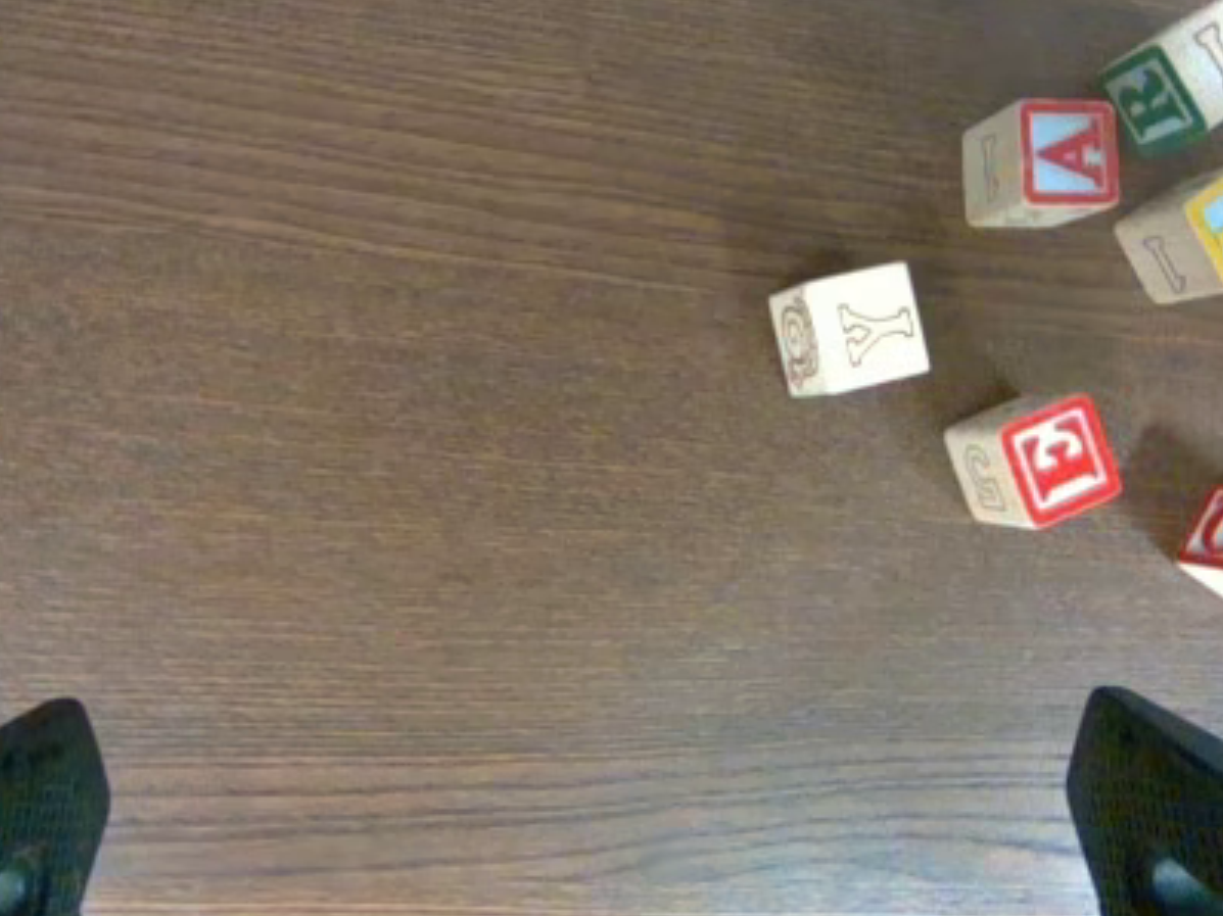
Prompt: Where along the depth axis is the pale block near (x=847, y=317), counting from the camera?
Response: About 263 mm

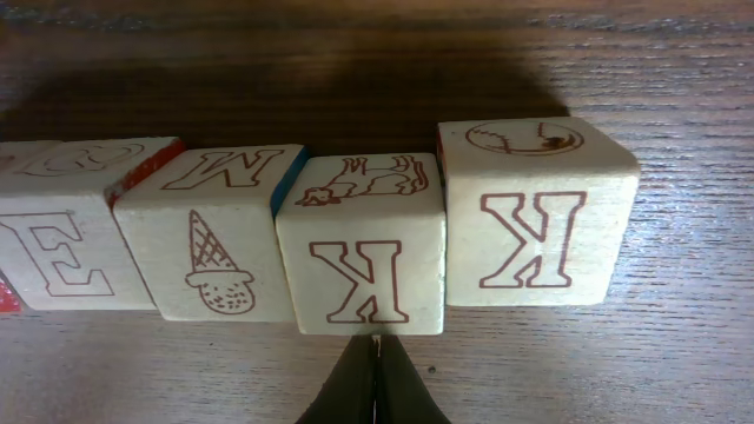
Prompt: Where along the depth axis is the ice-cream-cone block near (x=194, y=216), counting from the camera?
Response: About 68 mm

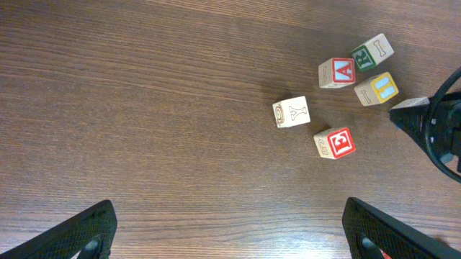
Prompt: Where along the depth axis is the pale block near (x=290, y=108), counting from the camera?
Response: About 262 mm

